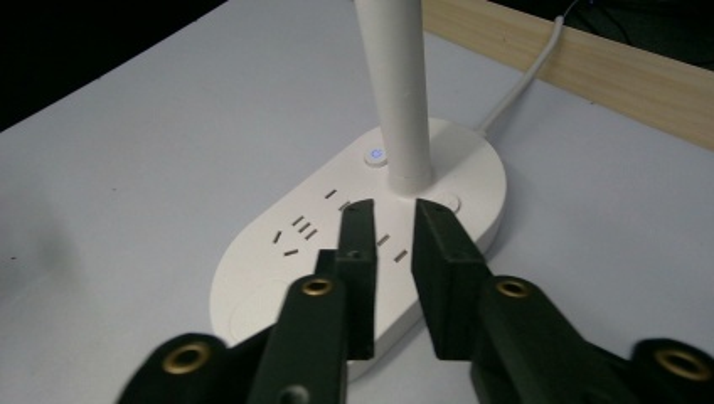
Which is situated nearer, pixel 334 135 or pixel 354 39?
pixel 334 135

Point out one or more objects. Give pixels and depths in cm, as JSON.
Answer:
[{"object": "small button", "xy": [376, 155], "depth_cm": 21.6}, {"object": "pole", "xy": [396, 86], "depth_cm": 14.1}]

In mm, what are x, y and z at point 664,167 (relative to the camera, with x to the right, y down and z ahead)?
(177, -20, 209)

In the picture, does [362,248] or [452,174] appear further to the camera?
[452,174]

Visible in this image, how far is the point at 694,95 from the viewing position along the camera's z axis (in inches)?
10.04

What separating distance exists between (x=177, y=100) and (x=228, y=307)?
246 mm

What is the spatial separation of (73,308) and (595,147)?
1.155ft

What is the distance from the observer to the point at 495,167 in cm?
19.8

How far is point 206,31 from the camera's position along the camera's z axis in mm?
411

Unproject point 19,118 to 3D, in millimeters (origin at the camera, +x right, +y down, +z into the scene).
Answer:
(-409, -101, 441)

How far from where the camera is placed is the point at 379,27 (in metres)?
0.123

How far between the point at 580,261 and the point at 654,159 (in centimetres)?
8.4

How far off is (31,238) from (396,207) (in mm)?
292

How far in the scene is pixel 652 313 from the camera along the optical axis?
17.0 cm

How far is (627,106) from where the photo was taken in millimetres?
261

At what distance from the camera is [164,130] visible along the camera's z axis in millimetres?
326

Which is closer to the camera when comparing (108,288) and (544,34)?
(108,288)

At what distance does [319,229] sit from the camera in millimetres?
198
